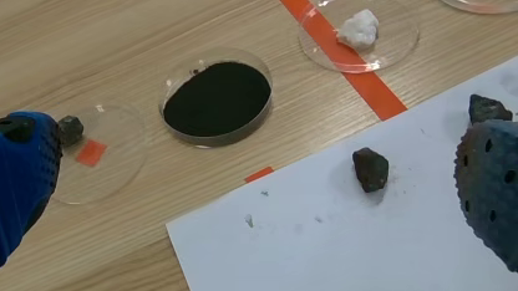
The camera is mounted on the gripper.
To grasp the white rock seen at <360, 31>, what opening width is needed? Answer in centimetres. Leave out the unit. 3.2
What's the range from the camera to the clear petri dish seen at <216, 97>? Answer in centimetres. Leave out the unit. 37.5
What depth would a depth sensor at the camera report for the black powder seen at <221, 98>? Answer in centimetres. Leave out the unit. 37.3
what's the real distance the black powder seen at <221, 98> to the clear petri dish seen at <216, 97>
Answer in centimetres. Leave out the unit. 0.4
